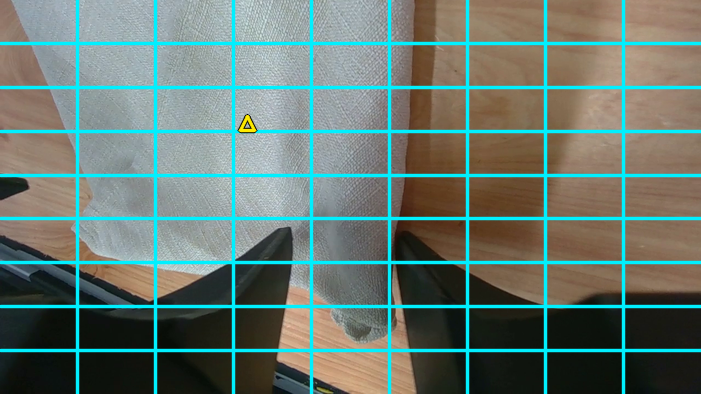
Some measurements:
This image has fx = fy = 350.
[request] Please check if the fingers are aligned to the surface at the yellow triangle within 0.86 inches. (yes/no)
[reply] no
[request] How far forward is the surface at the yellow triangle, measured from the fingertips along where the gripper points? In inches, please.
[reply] roughly 1.6 inches
